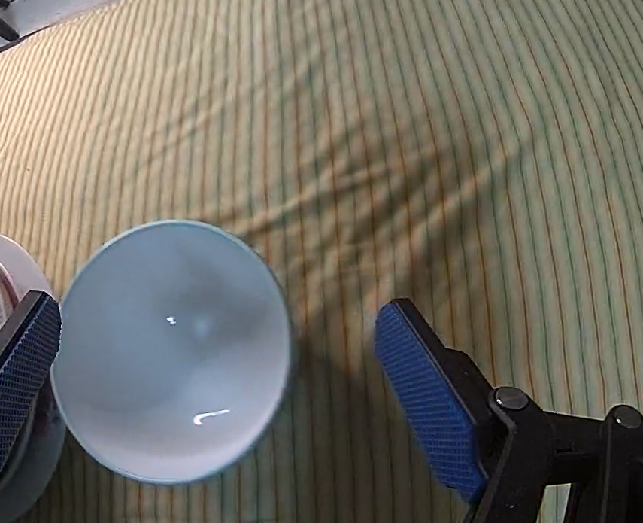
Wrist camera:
Query: Which of the spot at pixel (459,408) and the spot at pixel (115,250) is at the front, depth-wise?
Result: The spot at pixel (459,408)
Query: I'm checking: the spot at pixel (486,110) further than 0.1m from the camera? Write 1 for yes and 0 for no.
Result: 1
Query: Would you say the spot at pixel (480,178) lies more than 0.57m from where the camera is? Write 1 for yes and 0 for no.
Result: 0
Query: Measure the straight-line distance from the spot at pixel (307,279) to the spot at pixel (204,217).
Result: About 0.069m
Query: Camera-to-spot at pixel (238,430) range?
Result: About 0.184m
Query: Camera distance of the spot at pixel (204,217)?
Result: About 0.253m
